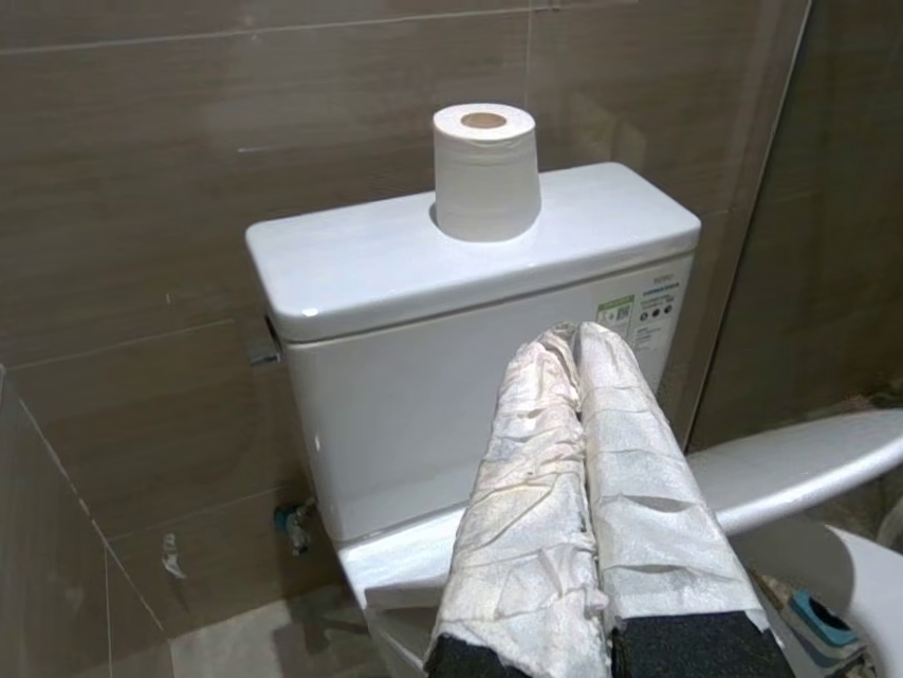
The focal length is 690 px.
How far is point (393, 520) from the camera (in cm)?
75.8
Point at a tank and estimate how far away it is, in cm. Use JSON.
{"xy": [406, 308], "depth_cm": 57.6}
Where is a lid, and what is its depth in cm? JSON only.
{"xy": [364, 271], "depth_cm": 58.6}
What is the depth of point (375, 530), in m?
0.756
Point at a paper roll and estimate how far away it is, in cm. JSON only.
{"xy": [486, 207], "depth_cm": 61.8}
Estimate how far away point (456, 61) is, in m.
0.708
